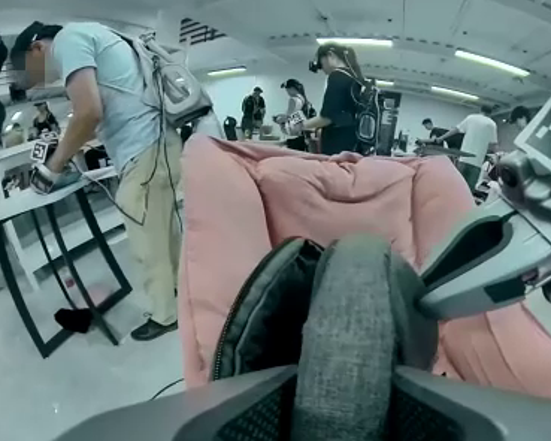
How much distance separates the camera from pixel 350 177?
443 mm

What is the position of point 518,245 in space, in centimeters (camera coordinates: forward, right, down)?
(8.6, 14.7, 1.0)

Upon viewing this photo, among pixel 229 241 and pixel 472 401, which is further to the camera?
pixel 229 241

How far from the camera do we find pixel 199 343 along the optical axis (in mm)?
238

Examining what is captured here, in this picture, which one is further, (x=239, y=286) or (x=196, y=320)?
(x=239, y=286)

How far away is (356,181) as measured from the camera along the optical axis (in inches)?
17.36

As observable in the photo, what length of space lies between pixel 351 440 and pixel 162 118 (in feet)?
3.268

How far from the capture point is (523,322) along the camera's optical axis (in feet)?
0.811

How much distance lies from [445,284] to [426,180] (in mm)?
466

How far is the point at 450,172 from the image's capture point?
46.7 cm

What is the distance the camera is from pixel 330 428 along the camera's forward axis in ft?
0.245

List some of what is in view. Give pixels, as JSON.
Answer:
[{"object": "padded shoulder strap", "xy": [348, 328]}]

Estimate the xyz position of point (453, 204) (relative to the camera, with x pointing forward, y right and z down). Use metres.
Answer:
(0.436, 0.419, -0.056)

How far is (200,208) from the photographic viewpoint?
329 mm

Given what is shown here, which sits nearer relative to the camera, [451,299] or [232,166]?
[451,299]

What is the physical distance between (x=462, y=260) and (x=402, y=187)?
374 millimetres

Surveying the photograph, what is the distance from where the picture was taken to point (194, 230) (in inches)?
12.28

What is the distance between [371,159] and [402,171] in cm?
8.3
